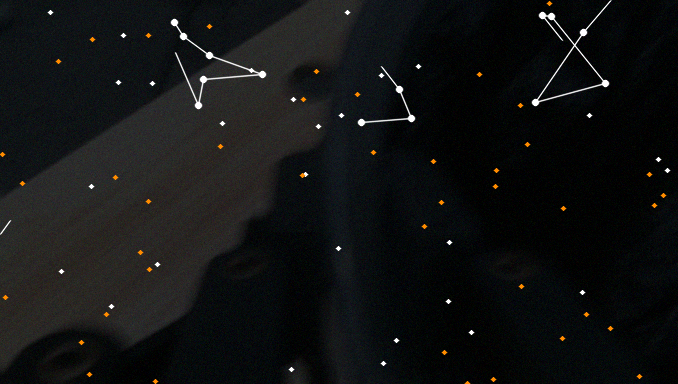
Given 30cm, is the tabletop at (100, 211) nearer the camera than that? no
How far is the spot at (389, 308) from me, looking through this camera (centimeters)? 8.7cm
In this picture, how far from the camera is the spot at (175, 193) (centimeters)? 40.5cm
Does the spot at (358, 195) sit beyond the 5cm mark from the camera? yes
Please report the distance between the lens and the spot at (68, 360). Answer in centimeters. 6.0cm
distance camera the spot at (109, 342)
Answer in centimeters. 6.1cm
